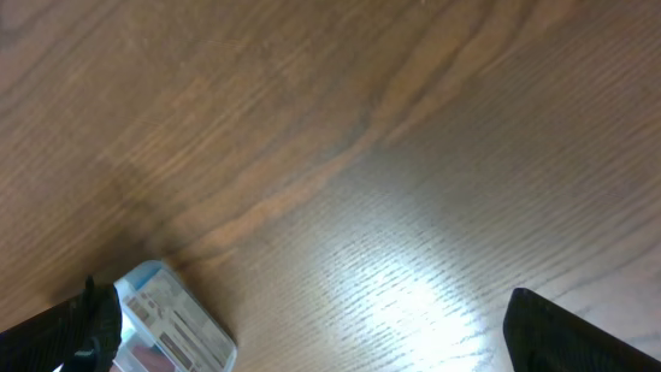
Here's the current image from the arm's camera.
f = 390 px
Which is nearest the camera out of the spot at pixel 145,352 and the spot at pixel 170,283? the spot at pixel 145,352
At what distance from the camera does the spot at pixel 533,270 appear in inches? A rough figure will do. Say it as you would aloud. eleven inches
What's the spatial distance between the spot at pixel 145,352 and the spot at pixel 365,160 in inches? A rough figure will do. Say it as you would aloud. eight inches
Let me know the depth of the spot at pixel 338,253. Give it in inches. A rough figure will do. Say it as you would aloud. twelve inches
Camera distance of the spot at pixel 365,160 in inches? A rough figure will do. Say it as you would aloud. eleven inches
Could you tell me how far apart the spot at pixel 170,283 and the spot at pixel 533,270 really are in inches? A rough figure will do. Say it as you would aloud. eleven inches
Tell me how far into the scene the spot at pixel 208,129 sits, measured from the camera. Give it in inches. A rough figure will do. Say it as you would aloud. eleven inches
